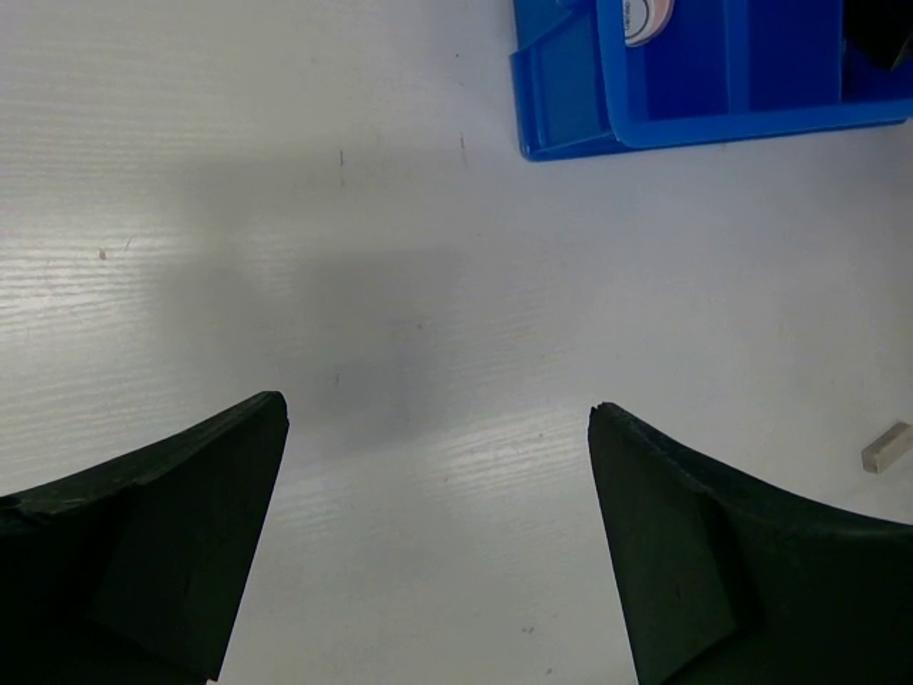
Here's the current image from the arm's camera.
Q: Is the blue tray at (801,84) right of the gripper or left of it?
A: right
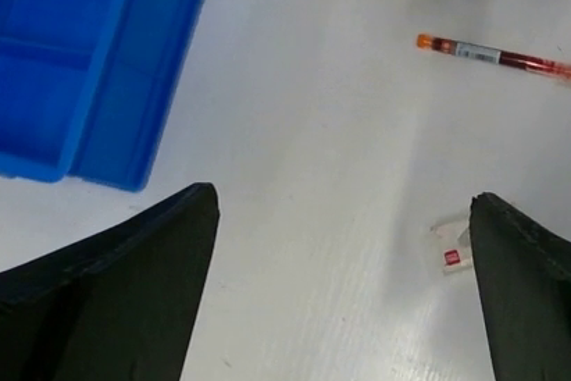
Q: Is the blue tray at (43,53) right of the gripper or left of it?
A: left
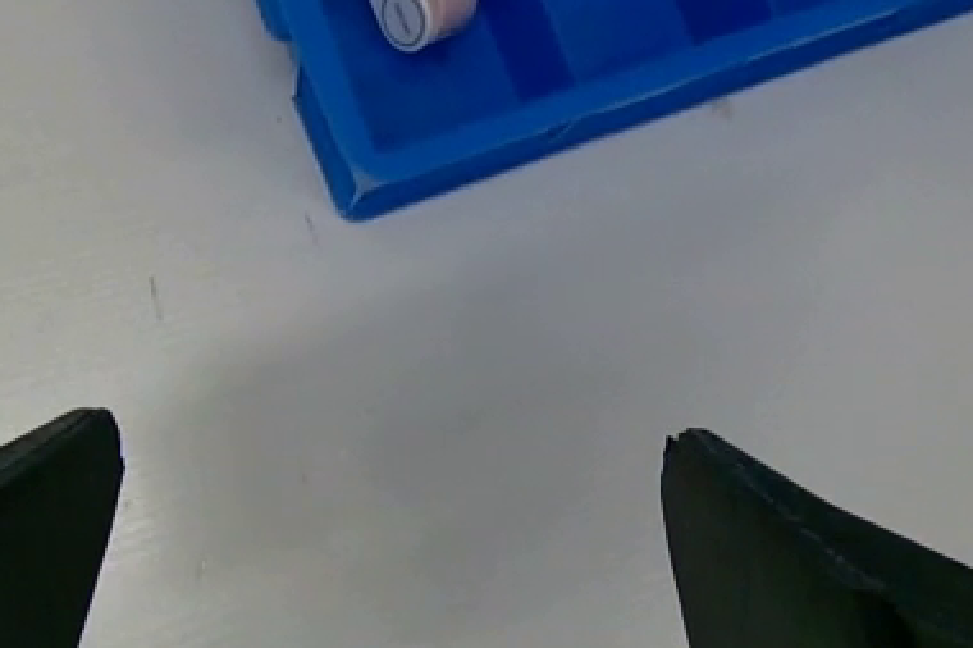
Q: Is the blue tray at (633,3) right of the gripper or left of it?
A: right
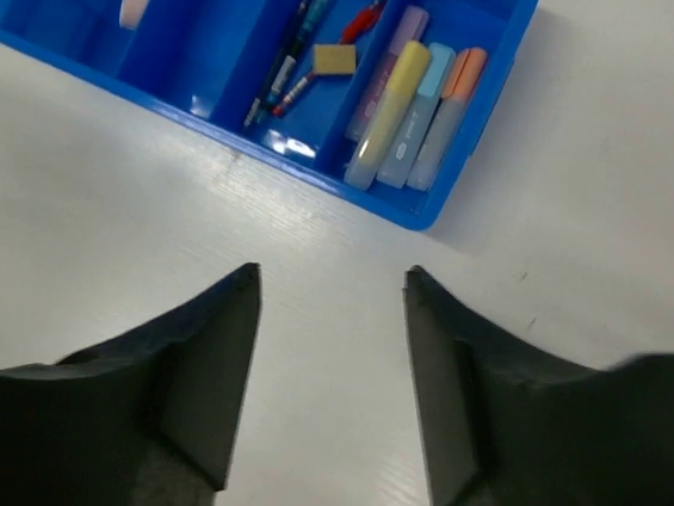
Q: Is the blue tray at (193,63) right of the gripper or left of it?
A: left
